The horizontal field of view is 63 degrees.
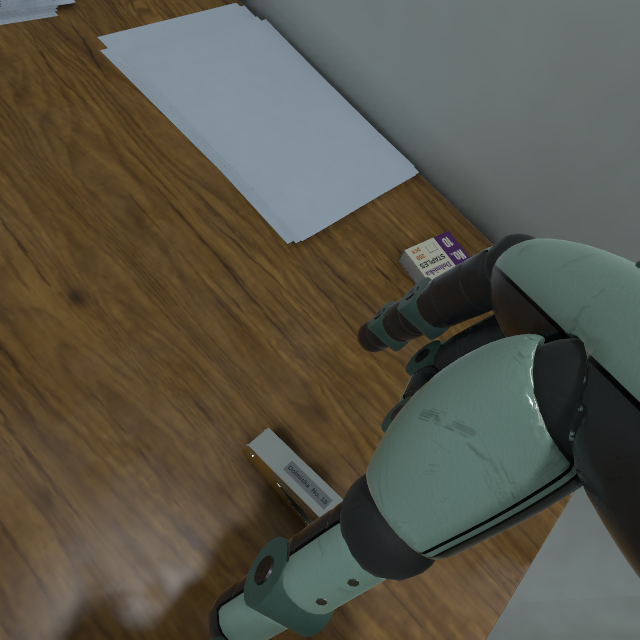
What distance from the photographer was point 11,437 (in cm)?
26.7

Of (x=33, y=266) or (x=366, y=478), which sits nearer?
(x=366, y=478)

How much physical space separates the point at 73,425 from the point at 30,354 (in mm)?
48

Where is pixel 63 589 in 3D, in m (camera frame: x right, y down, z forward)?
(-0.119, 0.125, 0.243)

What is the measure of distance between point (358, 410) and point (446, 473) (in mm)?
260

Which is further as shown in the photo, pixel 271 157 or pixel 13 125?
pixel 271 157

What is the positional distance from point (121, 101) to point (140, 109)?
0.048 ft

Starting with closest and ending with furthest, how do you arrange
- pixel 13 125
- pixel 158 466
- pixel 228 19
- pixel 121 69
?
pixel 158 466, pixel 13 125, pixel 121 69, pixel 228 19

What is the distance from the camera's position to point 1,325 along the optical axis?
0.291 metres

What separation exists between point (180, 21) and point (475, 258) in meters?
0.449

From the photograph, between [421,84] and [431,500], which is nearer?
[431,500]

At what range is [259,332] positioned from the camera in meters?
0.340

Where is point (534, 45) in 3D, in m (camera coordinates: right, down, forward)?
(0.144, -0.184, 0.353)

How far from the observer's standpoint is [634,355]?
6.5cm

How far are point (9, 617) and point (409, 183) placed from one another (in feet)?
1.307

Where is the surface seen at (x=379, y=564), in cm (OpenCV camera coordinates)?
(1.0, 4.1, 8.7)

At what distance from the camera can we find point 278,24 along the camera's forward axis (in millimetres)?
493

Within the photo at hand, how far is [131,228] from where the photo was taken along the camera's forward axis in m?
0.347

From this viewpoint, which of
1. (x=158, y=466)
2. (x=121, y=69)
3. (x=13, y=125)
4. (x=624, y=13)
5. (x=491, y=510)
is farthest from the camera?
(x=121, y=69)

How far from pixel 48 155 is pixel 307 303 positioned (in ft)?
0.659

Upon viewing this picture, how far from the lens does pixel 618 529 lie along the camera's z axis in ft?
0.197

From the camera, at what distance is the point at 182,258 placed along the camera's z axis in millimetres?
348

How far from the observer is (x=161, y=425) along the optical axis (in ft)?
0.960
